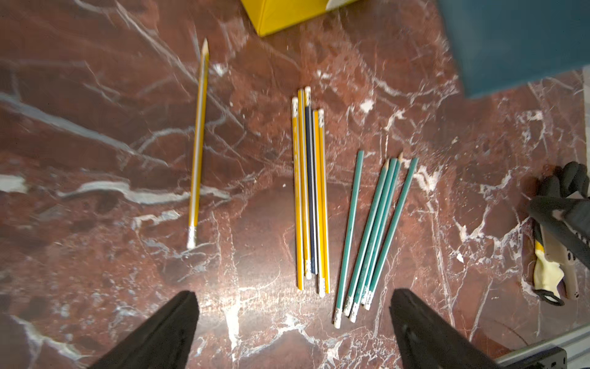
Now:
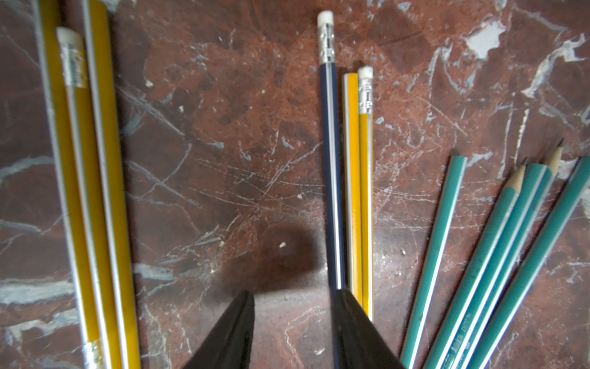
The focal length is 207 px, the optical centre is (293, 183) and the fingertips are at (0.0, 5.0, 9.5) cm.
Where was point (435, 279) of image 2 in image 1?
[356, 212]
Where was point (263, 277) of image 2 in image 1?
[273, 202]
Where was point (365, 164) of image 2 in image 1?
[321, 149]
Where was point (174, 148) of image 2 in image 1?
[238, 133]
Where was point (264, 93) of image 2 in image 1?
[279, 114]
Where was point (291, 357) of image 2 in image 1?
[286, 252]
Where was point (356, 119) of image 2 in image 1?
[317, 129]
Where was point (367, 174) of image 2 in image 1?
[323, 154]
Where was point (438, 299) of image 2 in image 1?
[359, 224]
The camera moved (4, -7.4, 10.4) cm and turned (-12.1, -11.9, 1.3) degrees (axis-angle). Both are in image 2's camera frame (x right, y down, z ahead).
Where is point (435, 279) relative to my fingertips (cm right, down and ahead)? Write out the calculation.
In image 1: (356, 212)
Lens distortion: small
Corrected for the turn = (356, 212) rotated by (12.1, 11.9, -1.3) degrees = (407, 166)
Shift in y = 166 - 279 = -113 px
Pixels from centre = 166 - 183 = -17 px
Depth = (focal length * move down - pixels from centre * move ahead) / shift = (207 * (-7.4) - (-17) * 10.4) / (-113) = (-1531.8 - (-176.8)) / (-113) = -1355 / (-113) = 12.0 cm
Right of the camera ~ 8.3 cm
Down from the camera ~ 5.2 cm
Offset = (right, down, depth) - fingertips = (8.3, 5.2, 12.0) - (0.0, 5.0, 9.5) = (8.3, 0.2, 2.5) cm
If I closed now, would that point be between the fingertips? no
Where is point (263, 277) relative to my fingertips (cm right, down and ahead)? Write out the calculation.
In image 1: (273, 202)
Lens distortion: small
Corrected for the turn = (273, 202) rotated by (12.1, 11.9, -1.3) degrees = (316, 158)
Shift in y = 158 - 277 = -119 px
Pixels from centre = 158 - 183 = -25 px
Depth = (focal length * move down - pixels from centre * move ahead) / shift = (207 * (-7.4) - (-25) * 10.4) / (-119) = (-1531.8 - (-260)) / (-119) = -1271.8 / (-119) = 10.7 cm
Right of the camera ~ -1.6 cm
Down from the camera ~ 4.5 cm
Offset = (right, down, depth) - fingertips = (-1.6, 4.5, 10.7) - (0.0, 5.0, 9.5) = (-1.6, -0.5, 1.2) cm
If I closed now, would that point be between the fingertips? maybe
